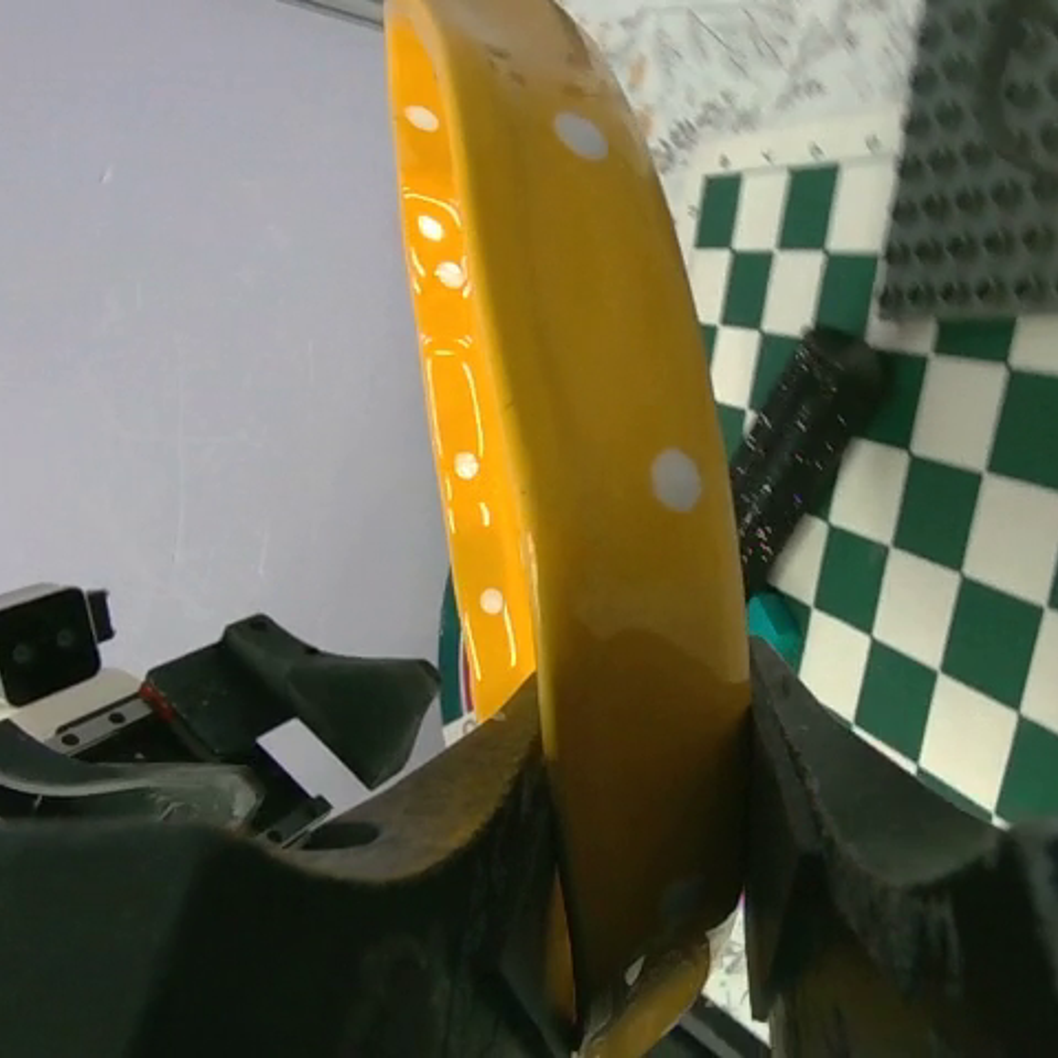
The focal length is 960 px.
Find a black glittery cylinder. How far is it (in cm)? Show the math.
Position in the image: (827, 395)
Edge pixels: (745, 435), (832, 484)
Apparent size = sqrt((832 - 745)**2 + (484 - 435)**2) = 100 px
Real size ~ 4.0 cm
Distance = focal length * real size / apparent size = 960 * 4.0 / 100 = 38.4 cm
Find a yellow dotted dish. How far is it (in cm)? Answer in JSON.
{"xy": [580, 457], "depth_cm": 9.5}
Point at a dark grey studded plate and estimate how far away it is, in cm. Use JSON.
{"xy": [1001, 247], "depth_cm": 31.3}
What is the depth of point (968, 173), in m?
0.329
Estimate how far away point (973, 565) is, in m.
0.334
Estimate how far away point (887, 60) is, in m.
0.381
